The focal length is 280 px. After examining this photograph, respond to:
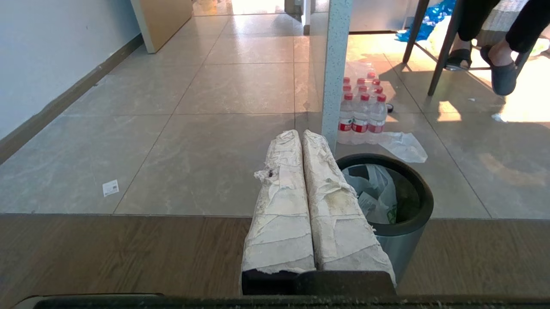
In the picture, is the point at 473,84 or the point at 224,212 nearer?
the point at 224,212

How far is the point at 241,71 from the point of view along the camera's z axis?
175.4 cm

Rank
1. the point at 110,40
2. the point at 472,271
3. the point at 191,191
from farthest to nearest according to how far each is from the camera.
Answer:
the point at 110,40 > the point at 191,191 > the point at 472,271

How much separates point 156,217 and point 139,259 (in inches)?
5.72

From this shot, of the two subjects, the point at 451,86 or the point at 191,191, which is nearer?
the point at 191,191

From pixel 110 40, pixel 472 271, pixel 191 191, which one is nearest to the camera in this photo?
pixel 472 271

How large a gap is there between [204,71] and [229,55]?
0.271m

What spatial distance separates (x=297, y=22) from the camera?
2.502 metres

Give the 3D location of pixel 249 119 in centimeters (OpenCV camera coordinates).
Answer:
(-13.2, -17.8, 133.3)

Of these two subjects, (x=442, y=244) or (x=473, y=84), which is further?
(x=473, y=84)

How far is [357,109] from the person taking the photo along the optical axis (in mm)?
1097

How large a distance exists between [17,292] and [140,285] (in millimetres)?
327

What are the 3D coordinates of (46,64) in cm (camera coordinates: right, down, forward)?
(-114.4, -45.6, 136.7)

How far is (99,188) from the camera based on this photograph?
102.0cm

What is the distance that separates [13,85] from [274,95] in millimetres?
1178

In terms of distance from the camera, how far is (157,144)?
1207 mm

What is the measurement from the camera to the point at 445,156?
1.102 meters

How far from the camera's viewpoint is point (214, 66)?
1.817 meters

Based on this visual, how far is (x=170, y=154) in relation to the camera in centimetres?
115.2

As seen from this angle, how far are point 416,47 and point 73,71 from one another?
218.5 cm

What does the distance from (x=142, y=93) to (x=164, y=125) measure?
0.393 meters

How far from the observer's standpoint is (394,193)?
0.612 meters

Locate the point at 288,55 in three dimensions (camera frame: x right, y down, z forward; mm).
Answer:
(79, -693, 1910)
